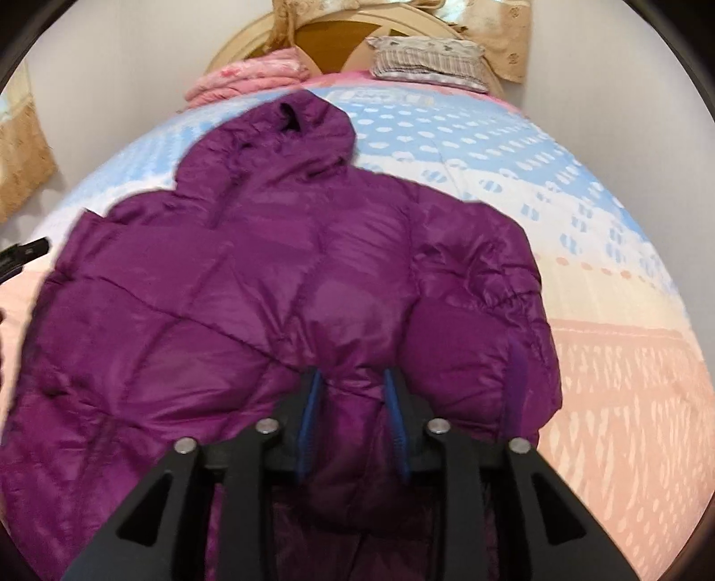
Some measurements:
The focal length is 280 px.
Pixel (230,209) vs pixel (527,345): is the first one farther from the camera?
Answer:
Yep.
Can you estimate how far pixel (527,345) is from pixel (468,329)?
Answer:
3.3 centimetres.
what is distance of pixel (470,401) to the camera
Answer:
10.5 centimetres.
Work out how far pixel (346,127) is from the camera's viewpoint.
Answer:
29.6 centimetres.
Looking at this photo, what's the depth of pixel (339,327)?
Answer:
13.0 centimetres.
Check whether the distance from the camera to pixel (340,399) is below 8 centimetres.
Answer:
Nope.
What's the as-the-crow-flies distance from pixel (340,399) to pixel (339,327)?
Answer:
3.5 centimetres.
